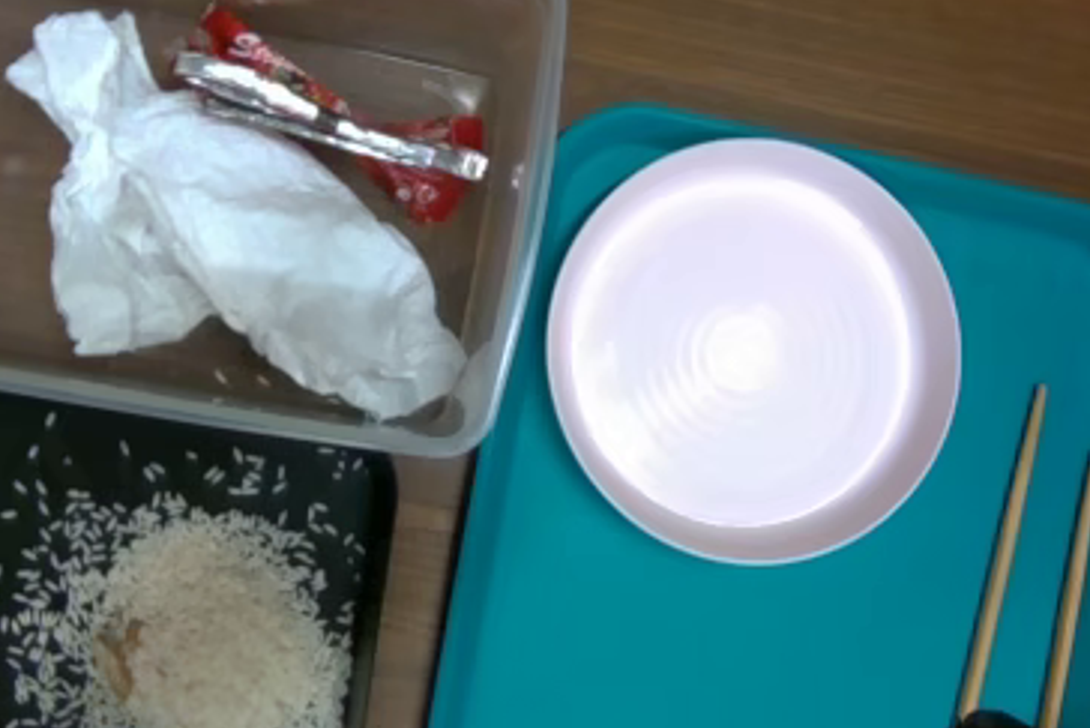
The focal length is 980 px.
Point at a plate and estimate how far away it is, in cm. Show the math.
Position in the image: (753, 307)
Opposite edges: (754, 142), (754, 561)
Apparent size = 561 - 142 = 419 px
Actual size ≈ 18.7 cm
Distance from the camera = focal length * actual size / apparent size = 980 * 18.7 / 419 = 43.7 cm
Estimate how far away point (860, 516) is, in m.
0.44
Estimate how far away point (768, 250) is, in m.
0.44
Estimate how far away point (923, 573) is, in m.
0.45
